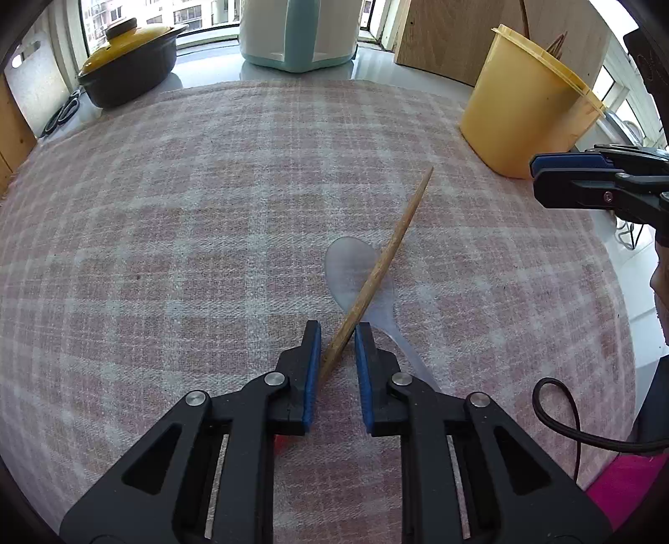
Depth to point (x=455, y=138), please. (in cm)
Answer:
It's roughly 23.3 centimeters from the lens.
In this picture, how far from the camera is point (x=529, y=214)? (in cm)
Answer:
Its depth is about 20.2 centimeters.
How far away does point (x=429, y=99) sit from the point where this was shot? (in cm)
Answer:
The camera is 26.9 centimeters from point (x=429, y=99).
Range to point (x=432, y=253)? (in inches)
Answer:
The camera is 6.4 inches from point (x=432, y=253).
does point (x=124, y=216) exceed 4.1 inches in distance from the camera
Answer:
Yes
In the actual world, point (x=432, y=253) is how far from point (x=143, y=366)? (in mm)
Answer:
Roughly 190 millimeters.
